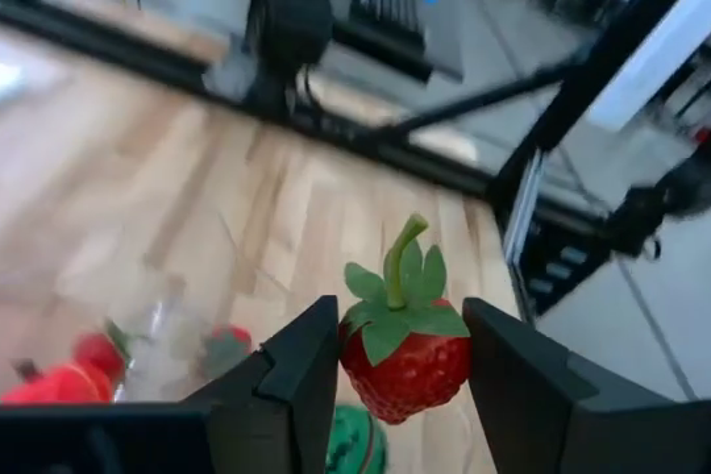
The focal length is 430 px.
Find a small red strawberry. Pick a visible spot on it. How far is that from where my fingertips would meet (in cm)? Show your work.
Where the fingertips would meet: pixel (400, 315), depth ≈ 11.0 cm
Small red strawberry: pixel (100, 350), depth ≈ 27.3 cm
Forward = object depth - fingertip depth = 27.3 - 11.0 = 16.3 cm
Right of the fingertips ≈ -17.8 cm
Down from the fingertips ≈ 5.2 cm
Total distance = √(forward² + right² + down²) = √(16.3² + (-17.8)² + 5.2²) = 24.7 cm
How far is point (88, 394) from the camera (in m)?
0.236
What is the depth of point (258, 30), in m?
0.498
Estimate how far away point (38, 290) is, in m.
0.314
